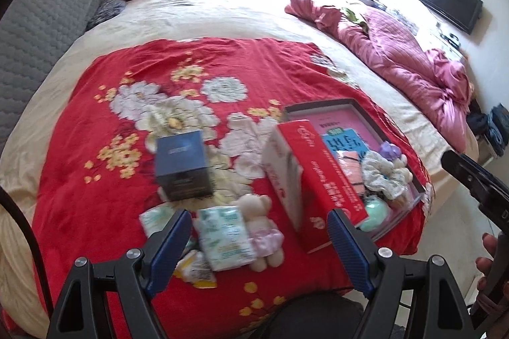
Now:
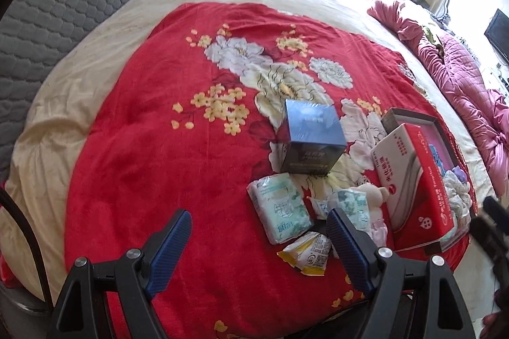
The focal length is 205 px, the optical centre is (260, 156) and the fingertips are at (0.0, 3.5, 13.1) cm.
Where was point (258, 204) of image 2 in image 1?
[145, 232]
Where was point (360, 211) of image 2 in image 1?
[228, 226]
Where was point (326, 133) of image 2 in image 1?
[189, 160]
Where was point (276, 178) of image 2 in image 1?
[157, 208]
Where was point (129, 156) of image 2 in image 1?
[61, 212]
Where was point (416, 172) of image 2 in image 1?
[295, 172]
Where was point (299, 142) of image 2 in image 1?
[162, 175]
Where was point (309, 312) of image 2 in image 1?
[218, 321]
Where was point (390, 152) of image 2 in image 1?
[271, 156]
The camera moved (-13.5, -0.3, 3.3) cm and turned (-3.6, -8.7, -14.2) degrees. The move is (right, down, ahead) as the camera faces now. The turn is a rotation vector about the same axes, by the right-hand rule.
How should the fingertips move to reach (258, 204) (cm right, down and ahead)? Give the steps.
Match in image 1: (145, 232)
Lens distortion: too large to triangulate
Depth ≈ 22.8 cm
Right of the camera ≈ -0.3 cm
Down from the camera ≈ 5.5 cm
From the fingertips = (right, down, depth) − fingertips = (-0.3, 5.5, 22.8) − (0.0, 3.5, 13.1) = (-0.3, 2.0, 9.7) cm
Would closing now pinch that exact spot? no
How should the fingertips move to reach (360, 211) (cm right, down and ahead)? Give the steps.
Match in image 1: (228, 226)
Lens distortion: too large to triangulate
Depth ≈ 21.2 cm
Right of the camera ≈ 11.6 cm
Down from the camera ≈ 6.5 cm
From the fingertips = (right, down, depth) − fingertips = (11.6, 6.5, 21.2) − (0.0, 3.5, 13.1) = (11.6, 3.0, 8.1) cm
Would closing now pinch that exact spot? no
